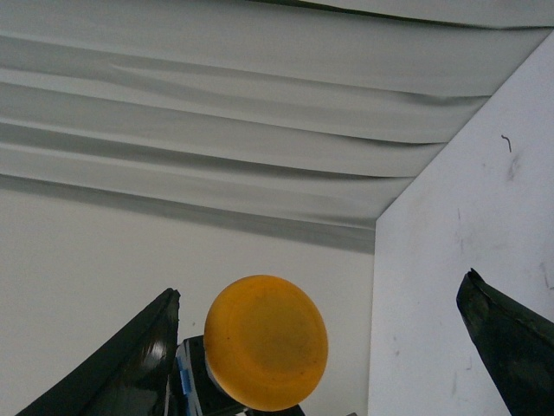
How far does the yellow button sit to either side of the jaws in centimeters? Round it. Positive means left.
+1
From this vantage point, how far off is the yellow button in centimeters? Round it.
10
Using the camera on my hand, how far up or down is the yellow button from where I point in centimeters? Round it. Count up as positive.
-1
